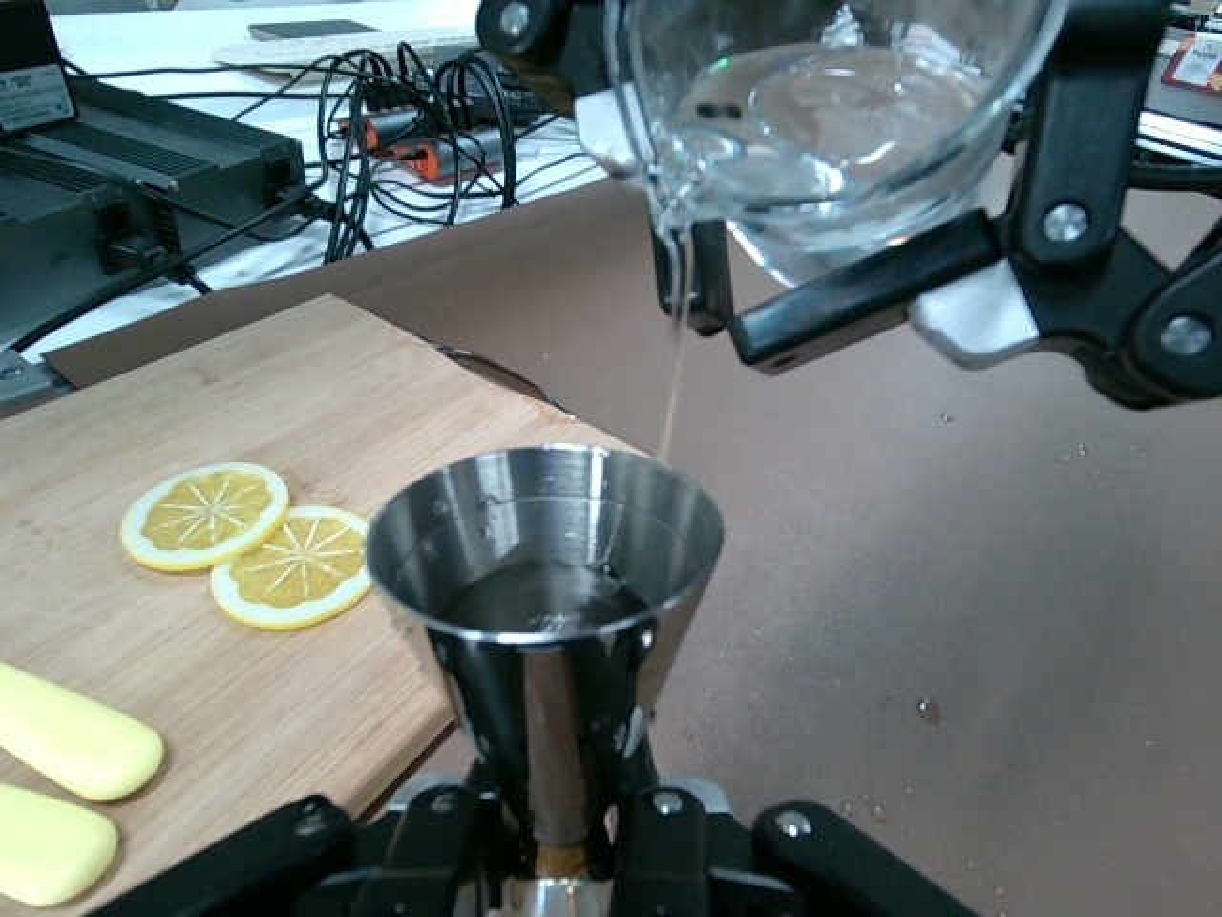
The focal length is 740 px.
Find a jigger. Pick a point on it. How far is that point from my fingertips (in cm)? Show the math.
Where the fingertips would meet: pixel (571, 745), depth ≈ 16.4 cm
Jigger: pixel (548, 568), depth ≈ 12.1 cm
Ahead = object depth − fingertip depth = 12.1 − 16.4 = -4.3 cm
Right of the fingertips ≈ -0.1 cm
Down from the fingertips ≈ -4.6 cm
Straight-line distance = √(ahead² + right² + down²) = √((-4.3)² + (-0.1)² + (-4.6)²) = 6.3 cm
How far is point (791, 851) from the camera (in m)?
0.104
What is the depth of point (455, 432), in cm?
35.5
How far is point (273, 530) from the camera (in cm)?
28.8
